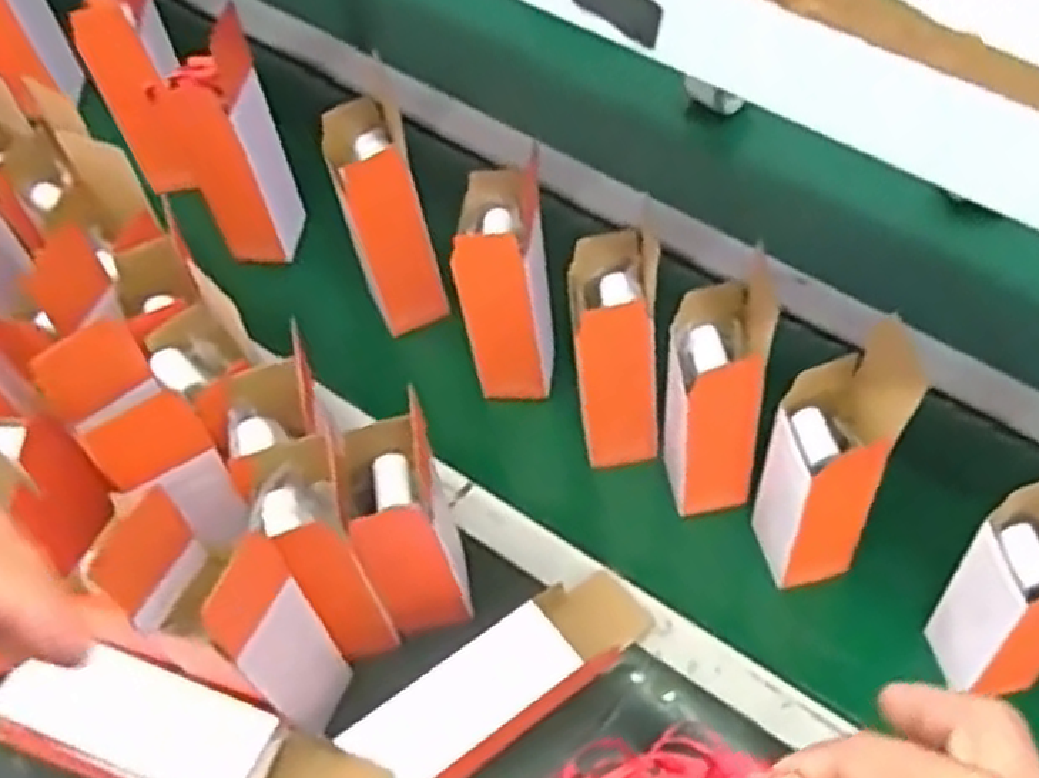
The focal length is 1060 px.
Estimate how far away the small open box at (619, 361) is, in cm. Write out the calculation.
Edge pixels: (613, 230), (613, 468)
Actual span ≈ 18.4 cm
Span in the image = 468 - 230 = 238 px
Depth = focal length * actual span / span in the image = 1060 * 18.4 / 238 = 81.9 cm
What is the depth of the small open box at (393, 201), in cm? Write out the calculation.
Edge pixels: (353, 98), (414, 330)
Actual span ≈ 20.6 cm
Span in the image = sqrt((414 - 353)^2 + (330 - 98)^2) = 240 px
Depth = focal length * actual span / span in the image = 1060 * 20.6 / 240 = 91.0 cm
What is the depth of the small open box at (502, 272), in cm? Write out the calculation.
Edge pixels: (489, 169), (512, 400)
Actual span ≈ 18.7 cm
Span in the image = sqrt((512 - 489)^2 + (400 - 169)^2) = 232 px
Depth = focal length * actual span / span in the image = 1060 * 18.7 / 232 = 85.4 cm
